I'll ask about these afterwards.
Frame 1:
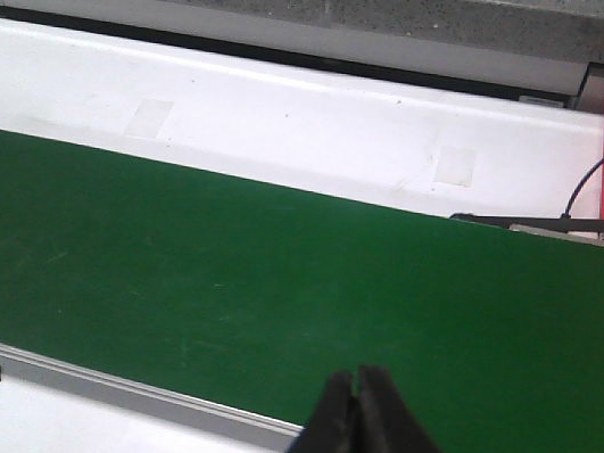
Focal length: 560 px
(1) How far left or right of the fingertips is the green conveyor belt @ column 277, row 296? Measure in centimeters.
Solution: Left 4.8 cm.
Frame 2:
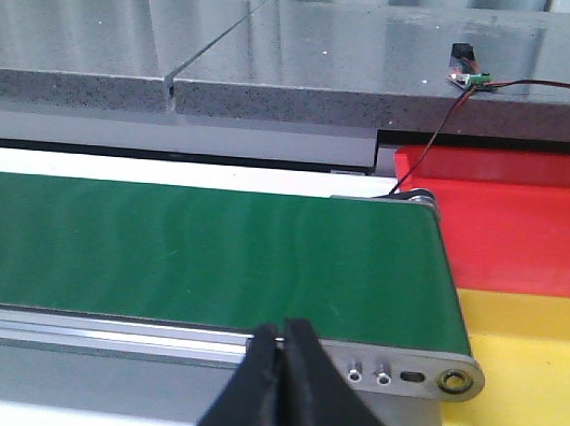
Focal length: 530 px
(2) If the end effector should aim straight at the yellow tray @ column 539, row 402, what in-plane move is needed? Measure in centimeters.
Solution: Right 15.0 cm; down 14.1 cm.
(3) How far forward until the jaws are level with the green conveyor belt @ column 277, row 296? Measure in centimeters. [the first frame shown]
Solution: 20.0 cm.
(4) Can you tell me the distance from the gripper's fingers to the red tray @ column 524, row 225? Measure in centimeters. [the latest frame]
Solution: 44.2 cm.
